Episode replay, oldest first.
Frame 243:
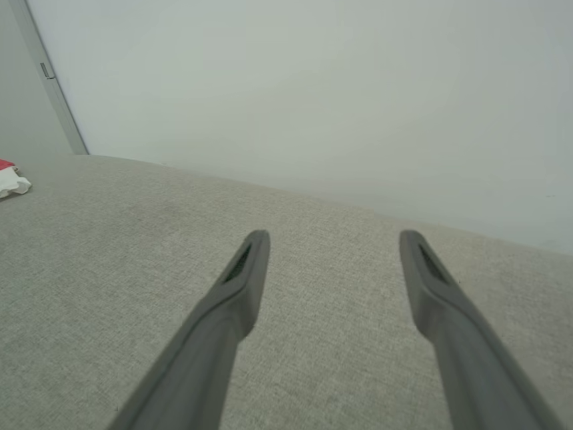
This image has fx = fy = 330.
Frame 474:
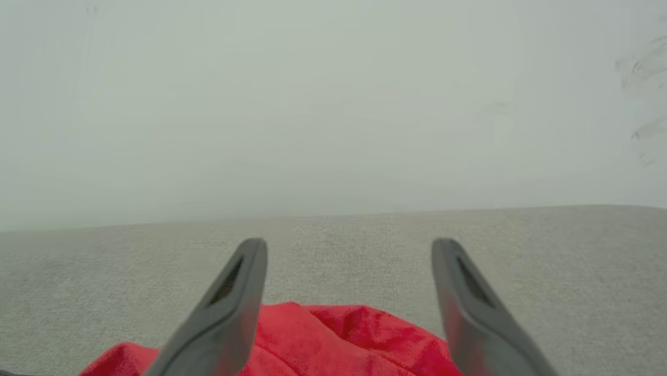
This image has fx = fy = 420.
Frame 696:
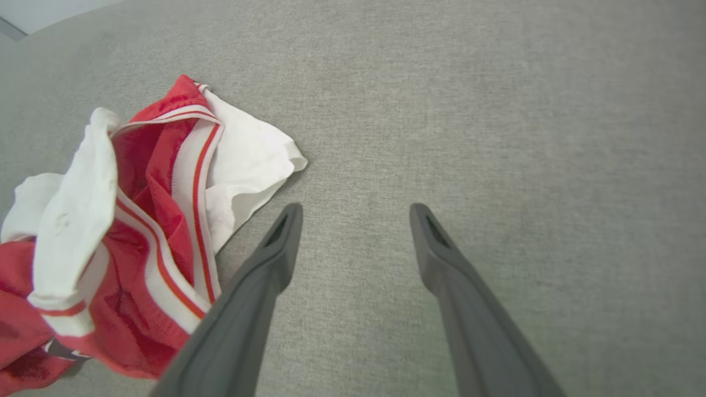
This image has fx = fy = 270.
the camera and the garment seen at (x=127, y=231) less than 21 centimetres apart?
yes

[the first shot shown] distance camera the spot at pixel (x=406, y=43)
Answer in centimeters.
Maybe 38.4 centimetres.

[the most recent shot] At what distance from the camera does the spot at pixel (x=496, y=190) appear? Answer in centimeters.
Looks like 15.2 centimetres.

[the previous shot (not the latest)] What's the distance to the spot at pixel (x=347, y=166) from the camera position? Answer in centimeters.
It's roughly 64.5 centimetres from the lens.

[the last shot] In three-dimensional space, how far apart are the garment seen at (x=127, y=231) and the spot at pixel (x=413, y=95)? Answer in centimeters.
Close to 19.5 centimetres.

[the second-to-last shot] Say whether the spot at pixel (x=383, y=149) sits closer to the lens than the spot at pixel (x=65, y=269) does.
no

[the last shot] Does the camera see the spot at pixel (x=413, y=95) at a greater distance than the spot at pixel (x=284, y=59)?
no

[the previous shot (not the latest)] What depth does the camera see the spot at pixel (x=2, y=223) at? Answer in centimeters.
Close to 77.5 centimetres.

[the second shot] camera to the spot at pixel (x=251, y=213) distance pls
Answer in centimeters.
69.7 centimetres or so.

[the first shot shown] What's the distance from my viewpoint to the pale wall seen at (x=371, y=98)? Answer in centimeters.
That's 43.8 centimetres.

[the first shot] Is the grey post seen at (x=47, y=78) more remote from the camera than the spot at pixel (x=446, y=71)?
yes

